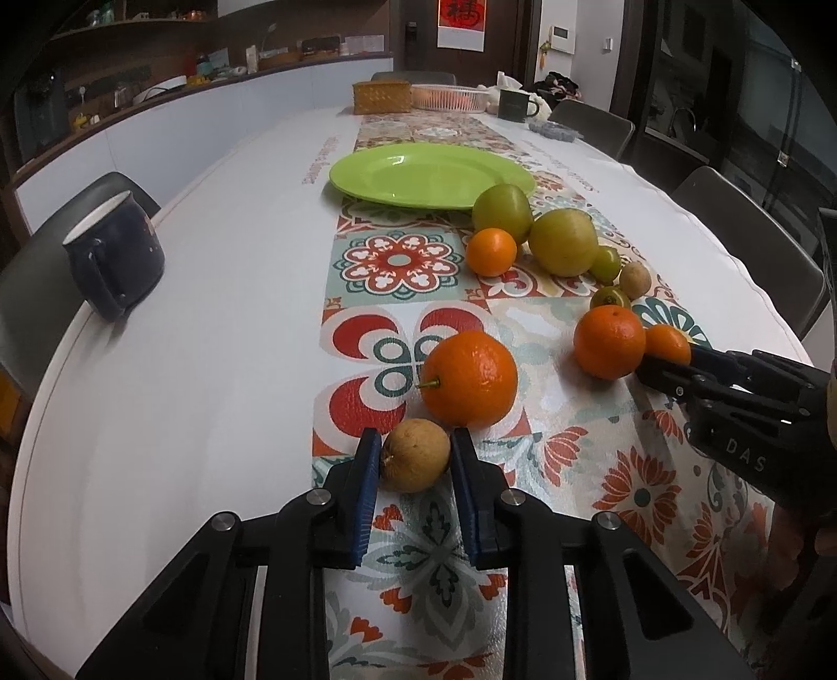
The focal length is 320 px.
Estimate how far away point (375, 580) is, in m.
0.10
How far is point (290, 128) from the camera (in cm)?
63.4
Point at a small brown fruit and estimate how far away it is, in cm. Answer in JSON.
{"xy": [417, 447], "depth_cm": 10.6}
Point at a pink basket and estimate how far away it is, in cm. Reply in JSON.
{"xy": [431, 98], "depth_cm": 72.4}
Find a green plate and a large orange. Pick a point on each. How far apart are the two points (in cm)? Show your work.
Green plate: pixel (417, 173), depth ≈ 33.3 cm
Large orange: pixel (469, 374), depth ≈ 11.9 cm
Offset in the image plane ≈ 22.0 cm
Depth offset = 33.3 − 11.9 = 21.4 cm
Distance = √(offset in the image plane² + depth offset²) = √(22.0² + 21.4²) = 30.7 cm
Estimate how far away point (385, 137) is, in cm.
48.4
